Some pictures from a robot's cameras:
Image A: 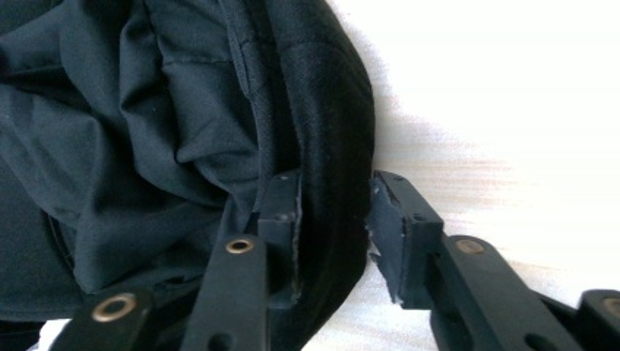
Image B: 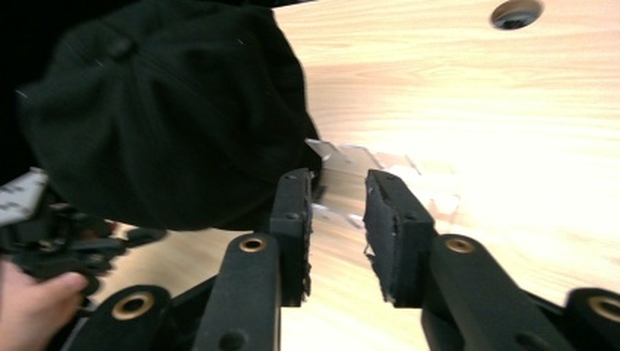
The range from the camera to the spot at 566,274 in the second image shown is 23.8 cm.
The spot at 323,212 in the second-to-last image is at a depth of 9.6 cm.
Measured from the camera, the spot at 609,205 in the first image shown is 10.4 cm away.
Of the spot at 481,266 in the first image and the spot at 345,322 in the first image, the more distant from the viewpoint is the spot at 345,322 in the first image.
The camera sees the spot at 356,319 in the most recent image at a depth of 29.6 cm.
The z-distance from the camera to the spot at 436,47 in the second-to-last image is 12.6 cm.
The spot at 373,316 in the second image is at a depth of 28.9 cm.
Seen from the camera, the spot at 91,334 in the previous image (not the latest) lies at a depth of 5.2 cm.
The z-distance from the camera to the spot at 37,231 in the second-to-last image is 21.3 cm.
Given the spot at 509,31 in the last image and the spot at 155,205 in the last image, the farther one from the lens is the spot at 509,31 in the last image.
